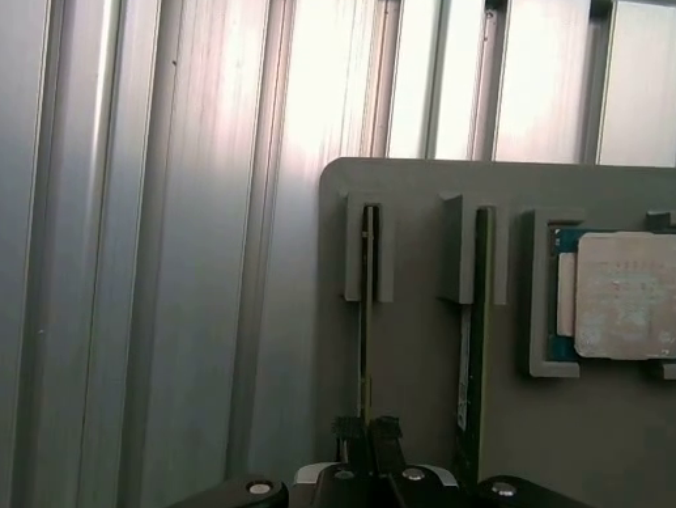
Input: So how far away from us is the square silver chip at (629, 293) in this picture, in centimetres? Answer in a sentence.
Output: Relative to the camera, the square silver chip at (629, 293) sits at a depth of 17.5 centimetres.
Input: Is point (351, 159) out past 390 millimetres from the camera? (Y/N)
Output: N
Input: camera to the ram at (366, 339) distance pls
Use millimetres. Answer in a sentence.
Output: Along the camera's viewing axis, the ram at (366, 339) is 167 millimetres out.
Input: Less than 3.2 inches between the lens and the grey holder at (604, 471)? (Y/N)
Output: N
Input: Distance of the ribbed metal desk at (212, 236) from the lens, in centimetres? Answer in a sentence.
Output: The camera is separated from the ribbed metal desk at (212, 236) by 19.0 centimetres.
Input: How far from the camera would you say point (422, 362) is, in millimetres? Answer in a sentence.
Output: Point (422, 362) has a depth from the camera of 185 millimetres.
